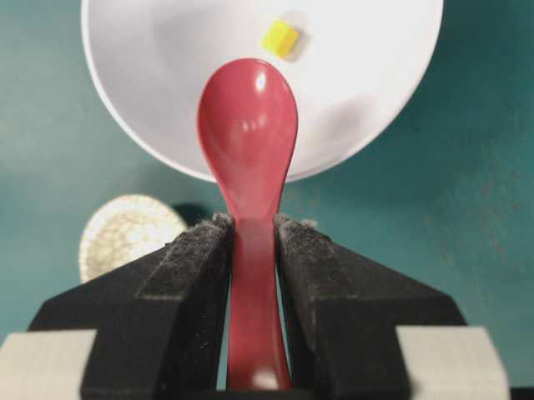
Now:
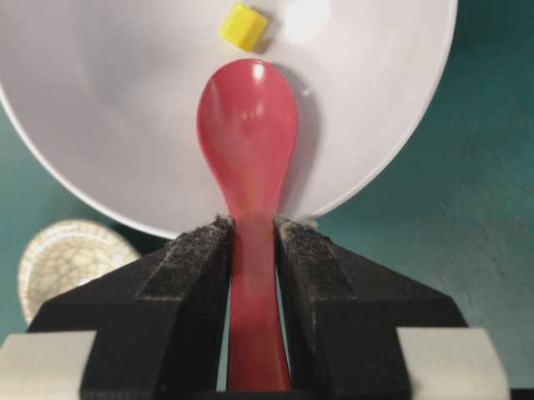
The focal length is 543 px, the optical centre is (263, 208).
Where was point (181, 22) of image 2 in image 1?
[231, 39]
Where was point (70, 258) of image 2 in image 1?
[124, 234]
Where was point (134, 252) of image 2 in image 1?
[181, 222]
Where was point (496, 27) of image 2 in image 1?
[482, 44]
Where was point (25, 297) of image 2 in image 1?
[84, 264]
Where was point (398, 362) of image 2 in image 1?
on the gripper
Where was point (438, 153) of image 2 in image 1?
[440, 146]
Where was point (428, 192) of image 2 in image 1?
[432, 179]
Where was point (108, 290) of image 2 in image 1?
on the gripper
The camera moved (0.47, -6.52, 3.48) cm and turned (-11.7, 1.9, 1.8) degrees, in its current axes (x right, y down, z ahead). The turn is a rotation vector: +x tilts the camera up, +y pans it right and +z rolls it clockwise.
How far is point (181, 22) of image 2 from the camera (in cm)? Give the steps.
Same point in image 1: (231, 39)
Lens distortion: small
With the camera's turn undone = (231, 39) rotated by (11.7, -1.9, -1.8) degrees = (201, -92)
Shift in y = -92 - 22 = -114 px
Pixels from centre = -92 - 208 = -300 px
Depth = (focal length * move down - pixels from centre * move ahead) / shift = (543 * (-6.52) - (-300) * 3.48) / (-114) = (-3540.36 - (-1044)) / (-114) = -2496.36 / (-114) = 21.9 cm
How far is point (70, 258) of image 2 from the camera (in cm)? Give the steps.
Same point in image 1: (124, 234)
Lens distortion: small
With the camera's turn undone = (124, 234) rotated by (11.7, -1.9, -1.8) degrees = (102, 127)
Shift in y = 127 - 258 = -131 px
Pixels from centre = 127 - 208 = -81 px
Depth = (focal length * move down - pixels from centre * move ahead) / shift = (543 * (-6.52) - (-81) * 3.48) / (-131) = (-3540.36 - (-281.88)) / (-131) = -3258.48 / (-131) = 24.9 cm
